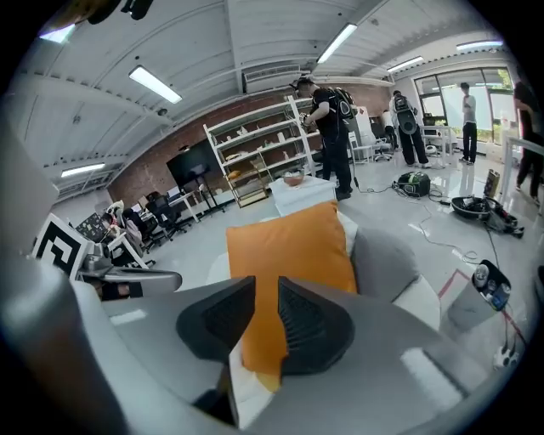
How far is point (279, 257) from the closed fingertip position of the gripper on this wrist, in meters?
0.238

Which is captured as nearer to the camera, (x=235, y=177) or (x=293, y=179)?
(x=293, y=179)

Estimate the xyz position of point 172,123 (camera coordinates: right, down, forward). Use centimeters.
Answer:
(-252.4, -237.2, 244.9)

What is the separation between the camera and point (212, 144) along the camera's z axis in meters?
2.380

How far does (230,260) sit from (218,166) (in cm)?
284.6

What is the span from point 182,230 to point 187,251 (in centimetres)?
103.6

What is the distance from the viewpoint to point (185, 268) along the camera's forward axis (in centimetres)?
150.2

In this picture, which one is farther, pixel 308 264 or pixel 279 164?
pixel 279 164

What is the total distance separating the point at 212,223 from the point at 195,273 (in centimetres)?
134.4

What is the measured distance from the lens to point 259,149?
266.5 cm

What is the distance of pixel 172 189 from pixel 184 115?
1962mm

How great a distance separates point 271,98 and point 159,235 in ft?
16.272

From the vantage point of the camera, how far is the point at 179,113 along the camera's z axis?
2.394 meters

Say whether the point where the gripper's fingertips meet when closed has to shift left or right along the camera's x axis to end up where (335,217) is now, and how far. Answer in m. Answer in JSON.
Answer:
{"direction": "right", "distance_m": 0.193}

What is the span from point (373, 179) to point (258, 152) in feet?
7.476

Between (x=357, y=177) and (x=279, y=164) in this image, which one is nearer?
(x=357, y=177)

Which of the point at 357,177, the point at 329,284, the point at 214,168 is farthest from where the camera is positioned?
the point at 214,168

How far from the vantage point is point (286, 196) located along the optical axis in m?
1.099

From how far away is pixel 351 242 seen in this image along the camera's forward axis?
0.371 m

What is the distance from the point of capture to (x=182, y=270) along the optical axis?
1.467 meters

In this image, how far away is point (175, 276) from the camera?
135 mm

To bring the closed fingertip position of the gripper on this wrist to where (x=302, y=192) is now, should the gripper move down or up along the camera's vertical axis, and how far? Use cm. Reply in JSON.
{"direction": "up", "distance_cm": 23.8}

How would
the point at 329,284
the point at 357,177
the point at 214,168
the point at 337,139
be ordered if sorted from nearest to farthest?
1. the point at 329,284
2. the point at 337,139
3. the point at 357,177
4. the point at 214,168

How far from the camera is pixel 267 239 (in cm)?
36.8

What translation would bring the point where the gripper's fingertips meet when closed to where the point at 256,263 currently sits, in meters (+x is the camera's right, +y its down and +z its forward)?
(-0.032, 0.088, 0.244)

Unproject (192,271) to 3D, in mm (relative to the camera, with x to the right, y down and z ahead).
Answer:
(-972, 717, 1397)

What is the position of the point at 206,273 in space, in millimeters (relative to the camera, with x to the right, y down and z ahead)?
(-721, 674, 1291)
